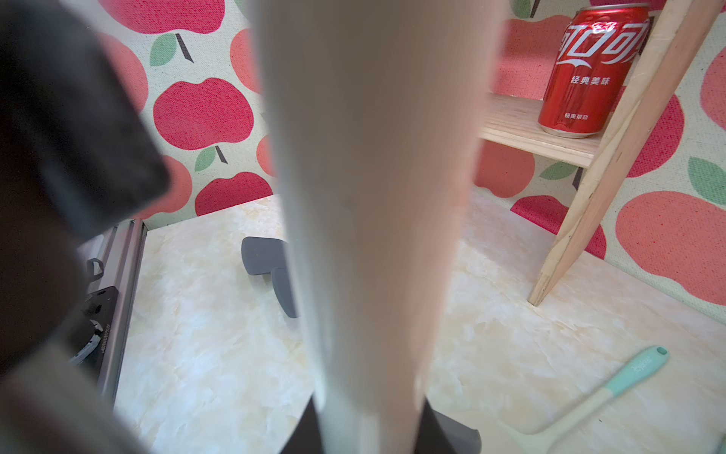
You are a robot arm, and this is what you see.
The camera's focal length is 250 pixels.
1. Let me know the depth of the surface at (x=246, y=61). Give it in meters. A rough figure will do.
Approximately 0.54 m.
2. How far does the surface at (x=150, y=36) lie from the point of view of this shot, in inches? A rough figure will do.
Looks like 18 in.
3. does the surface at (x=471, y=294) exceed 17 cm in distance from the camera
Yes
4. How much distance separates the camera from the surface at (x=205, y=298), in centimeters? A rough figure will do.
That's 40 cm.
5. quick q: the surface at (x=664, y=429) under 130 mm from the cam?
No
